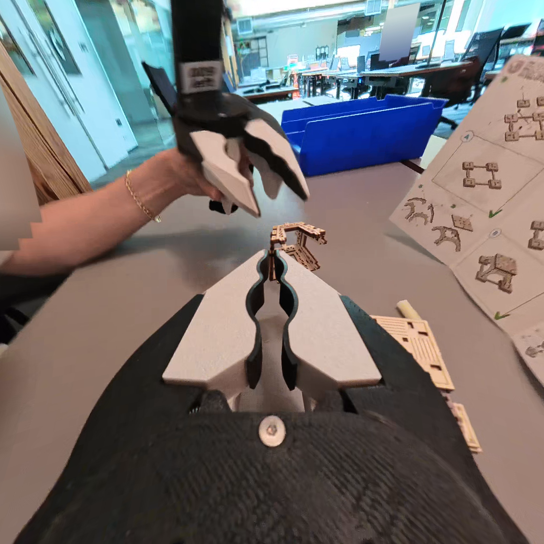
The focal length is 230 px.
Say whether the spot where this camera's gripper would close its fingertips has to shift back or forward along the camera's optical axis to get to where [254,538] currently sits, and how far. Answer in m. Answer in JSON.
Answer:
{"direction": "back", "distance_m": 0.116}

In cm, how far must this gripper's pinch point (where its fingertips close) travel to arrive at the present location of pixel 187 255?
20.0

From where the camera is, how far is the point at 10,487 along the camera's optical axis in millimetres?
142

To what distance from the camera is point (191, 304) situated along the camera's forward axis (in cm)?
8.9

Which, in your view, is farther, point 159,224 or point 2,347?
point 159,224

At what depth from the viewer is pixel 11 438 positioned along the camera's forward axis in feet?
0.54

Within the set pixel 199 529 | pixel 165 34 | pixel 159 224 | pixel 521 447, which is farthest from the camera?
pixel 165 34

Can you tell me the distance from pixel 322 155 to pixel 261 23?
6.83 m

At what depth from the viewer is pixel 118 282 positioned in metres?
0.29

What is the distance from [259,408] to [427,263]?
22.8 cm

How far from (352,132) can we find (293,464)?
0.52 m

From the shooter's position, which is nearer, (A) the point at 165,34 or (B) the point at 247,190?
(B) the point at 247,190

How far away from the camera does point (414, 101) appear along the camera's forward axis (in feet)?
1.67

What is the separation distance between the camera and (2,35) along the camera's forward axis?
2.42 metres

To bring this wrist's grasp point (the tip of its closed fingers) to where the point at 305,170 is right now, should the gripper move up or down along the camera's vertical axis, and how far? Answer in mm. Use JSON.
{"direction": "up", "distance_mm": 199}

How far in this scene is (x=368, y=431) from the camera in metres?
0.05

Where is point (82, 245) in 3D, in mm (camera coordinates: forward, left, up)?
(302, 250, 35)

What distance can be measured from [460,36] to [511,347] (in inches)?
256.37

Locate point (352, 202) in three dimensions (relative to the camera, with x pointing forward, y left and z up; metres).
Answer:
(0.381, -0.134, 0.116)

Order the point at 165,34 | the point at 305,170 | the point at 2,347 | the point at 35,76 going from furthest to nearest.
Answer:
1. the point at 165,34
2. the point at 35,76
3. the point at 305,170
4. the point at 2,347

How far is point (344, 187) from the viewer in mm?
429

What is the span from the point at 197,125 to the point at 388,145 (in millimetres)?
424

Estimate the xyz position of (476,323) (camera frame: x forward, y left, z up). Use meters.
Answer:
(0.192, -0.172, -0.044)

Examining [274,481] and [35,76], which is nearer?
[274,481]

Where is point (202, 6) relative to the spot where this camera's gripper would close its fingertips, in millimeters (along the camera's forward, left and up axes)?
(17, 52, 183)

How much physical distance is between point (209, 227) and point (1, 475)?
1.013ft

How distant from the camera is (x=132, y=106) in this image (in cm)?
434.7
